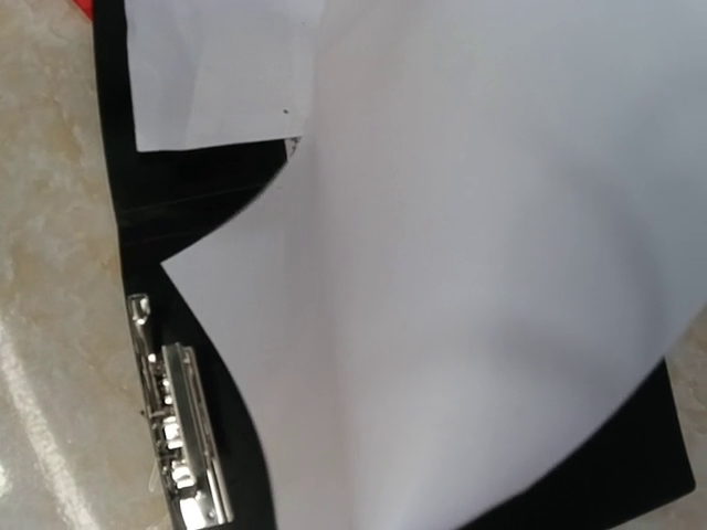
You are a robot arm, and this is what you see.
Q1. Range to pixel (49, 255)? No need to be exact.
A1. About 31 cm from the camera.

Q2. Tell me the distance from the viewpoint to pixel (95, 228). No need to be exact.
A2. 32 cm from the camera.

Q3. Range to the metal clip @ (178, 443)? No need to be exact.
A3. 29 cm, roughly.

Q4. How far does pixel (217, 119) lie from the point of view of this shot? No need to be exact.
A4. Maybe 33 cm.

Q5. Range to pixel (147, 179)? No need to be exact.
A5. I'd estimate 32 cm.

Q6. In this picture, how far from the camera is pixel (32, 214)? No need to be exact.
A6. That's 32 cm.

Q7. From the camera, how far is pixel (313, 45)? No need to be exact.
A7. Maybe 35 cm.

Q8. Distance of pixel (220, 214) from the lens? No need to be exact.
A8. Approximately 33 cm.

